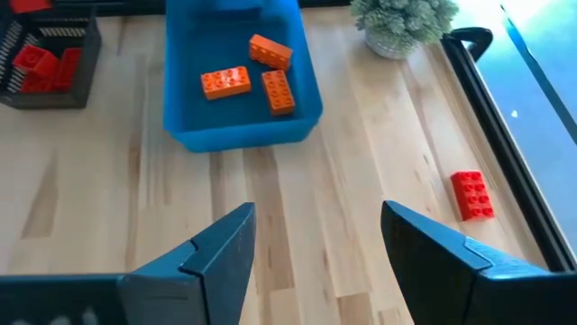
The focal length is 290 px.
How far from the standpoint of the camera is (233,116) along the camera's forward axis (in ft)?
1.387

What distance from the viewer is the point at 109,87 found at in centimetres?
42.4

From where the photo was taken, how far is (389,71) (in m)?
0.481

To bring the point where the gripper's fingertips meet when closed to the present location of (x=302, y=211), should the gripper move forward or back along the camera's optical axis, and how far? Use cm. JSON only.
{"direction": "forward", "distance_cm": 26.5}

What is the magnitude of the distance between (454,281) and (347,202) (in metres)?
0.321

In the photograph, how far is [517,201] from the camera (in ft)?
1.336

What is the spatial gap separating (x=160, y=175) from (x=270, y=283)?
195 mm

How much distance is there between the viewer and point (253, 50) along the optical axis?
0.440 metres

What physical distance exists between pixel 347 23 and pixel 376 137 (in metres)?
0.233

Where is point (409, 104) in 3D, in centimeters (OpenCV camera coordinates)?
(18.2, -9.2, 45.8)

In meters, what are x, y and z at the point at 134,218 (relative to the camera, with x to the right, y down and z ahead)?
(-0.193, 0.068, 0.351)

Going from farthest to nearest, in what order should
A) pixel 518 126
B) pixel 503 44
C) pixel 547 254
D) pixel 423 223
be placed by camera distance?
pixel 503 44
pixel 518 126
pixel 547 254
pixel 423 223

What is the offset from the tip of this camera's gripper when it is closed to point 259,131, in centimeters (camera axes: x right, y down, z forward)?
(-5.3, -5.7, 24.6)

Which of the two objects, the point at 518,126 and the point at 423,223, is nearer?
the point at 423,223

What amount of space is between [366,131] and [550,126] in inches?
67.31

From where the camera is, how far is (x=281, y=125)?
350 millimetres

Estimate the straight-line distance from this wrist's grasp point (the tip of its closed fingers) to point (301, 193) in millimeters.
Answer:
275

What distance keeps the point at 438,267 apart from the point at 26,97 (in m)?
0.486

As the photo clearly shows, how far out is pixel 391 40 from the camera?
1.348 feet

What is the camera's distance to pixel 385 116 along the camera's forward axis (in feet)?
1.461

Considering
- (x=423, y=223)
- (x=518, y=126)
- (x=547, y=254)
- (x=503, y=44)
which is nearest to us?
(x=423, y=223)

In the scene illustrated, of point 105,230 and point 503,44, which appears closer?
point 105,230

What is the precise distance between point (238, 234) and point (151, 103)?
0.402 m

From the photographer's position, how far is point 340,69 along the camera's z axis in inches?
18.73

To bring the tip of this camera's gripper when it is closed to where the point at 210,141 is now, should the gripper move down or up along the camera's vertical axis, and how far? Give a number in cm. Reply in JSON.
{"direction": "up", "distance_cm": 4.5}

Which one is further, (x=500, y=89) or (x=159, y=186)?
(x=500, y=89)

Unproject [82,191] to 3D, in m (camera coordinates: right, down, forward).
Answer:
(-0.262, 0.036, 0.359)
